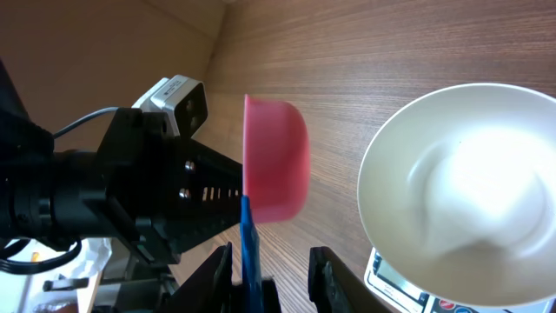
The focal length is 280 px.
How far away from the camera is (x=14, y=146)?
0.537ft

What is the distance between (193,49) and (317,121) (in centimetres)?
53.3

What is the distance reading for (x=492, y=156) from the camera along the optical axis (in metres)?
0.250

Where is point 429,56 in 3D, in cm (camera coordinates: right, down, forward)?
(19.5, -12.6, 35.3)

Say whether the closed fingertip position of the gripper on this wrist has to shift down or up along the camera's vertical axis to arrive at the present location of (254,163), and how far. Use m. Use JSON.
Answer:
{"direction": "up", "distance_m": 0.031}

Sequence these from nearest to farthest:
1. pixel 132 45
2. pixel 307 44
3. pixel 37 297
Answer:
pixel 307 44 → pixel 132 45 → pixel 37 297

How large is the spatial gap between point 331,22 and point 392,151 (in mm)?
317

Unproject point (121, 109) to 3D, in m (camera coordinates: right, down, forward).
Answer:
(-0.093, -0.028, 0.169)

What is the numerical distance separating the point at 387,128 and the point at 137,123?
0.706ft

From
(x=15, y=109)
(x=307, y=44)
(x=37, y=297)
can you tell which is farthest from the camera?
(x=37, y=297)

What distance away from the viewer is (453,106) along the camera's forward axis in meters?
0.244

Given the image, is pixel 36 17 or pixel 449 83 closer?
pixel 449 83

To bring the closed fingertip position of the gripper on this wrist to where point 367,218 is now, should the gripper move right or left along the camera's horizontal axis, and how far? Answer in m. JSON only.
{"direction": "right", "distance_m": 0.088}

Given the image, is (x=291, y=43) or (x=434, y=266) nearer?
(x=434, y=266)

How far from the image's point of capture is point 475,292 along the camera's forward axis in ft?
0.673

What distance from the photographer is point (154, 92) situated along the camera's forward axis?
217 millimetres

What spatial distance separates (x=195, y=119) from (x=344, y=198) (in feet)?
0.834

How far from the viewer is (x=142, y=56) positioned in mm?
754

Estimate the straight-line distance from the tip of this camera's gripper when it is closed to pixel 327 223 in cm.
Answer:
34.2

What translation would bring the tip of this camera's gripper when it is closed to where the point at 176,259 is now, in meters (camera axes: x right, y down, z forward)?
(-0.067, 0.036, 0.096)

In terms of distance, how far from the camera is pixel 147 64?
0.766 meters

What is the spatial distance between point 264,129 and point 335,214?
31.2cm

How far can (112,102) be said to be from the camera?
0.741 meters

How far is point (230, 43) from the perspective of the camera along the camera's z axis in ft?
2.584

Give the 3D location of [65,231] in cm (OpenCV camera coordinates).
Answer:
(-12.5, 4.5, 16.6)

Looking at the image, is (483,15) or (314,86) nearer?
(483,15)

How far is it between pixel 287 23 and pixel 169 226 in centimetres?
55.6
